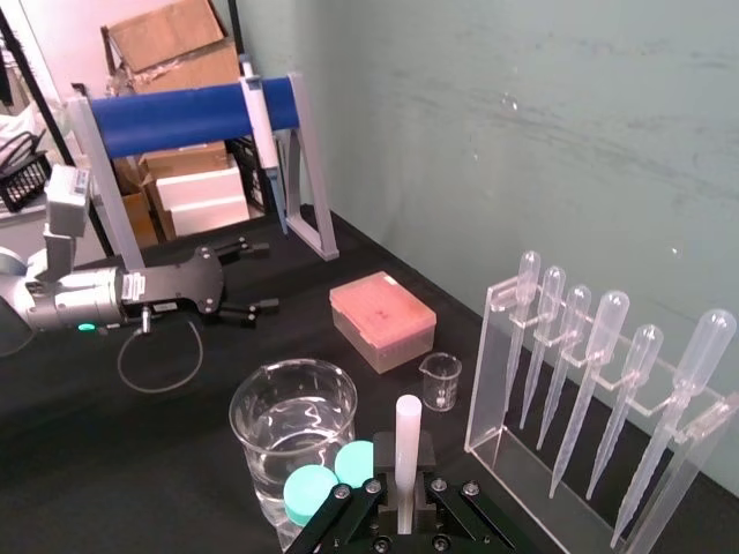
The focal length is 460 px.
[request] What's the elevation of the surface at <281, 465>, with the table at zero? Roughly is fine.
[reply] 11 cm
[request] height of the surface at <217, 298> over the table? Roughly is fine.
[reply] 12 cm
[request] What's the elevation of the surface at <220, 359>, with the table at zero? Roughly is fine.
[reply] 0 cm
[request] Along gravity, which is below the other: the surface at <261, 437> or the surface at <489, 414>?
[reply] the surface at <489, 414>
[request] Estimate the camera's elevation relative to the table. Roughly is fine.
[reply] 38 cm
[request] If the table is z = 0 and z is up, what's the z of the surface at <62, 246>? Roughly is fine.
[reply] 21 cm
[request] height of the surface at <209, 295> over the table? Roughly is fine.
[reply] 12 cm
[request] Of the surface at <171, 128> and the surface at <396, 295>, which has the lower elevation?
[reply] the surface at <396, 295>
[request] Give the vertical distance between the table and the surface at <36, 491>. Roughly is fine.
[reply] 0 cm
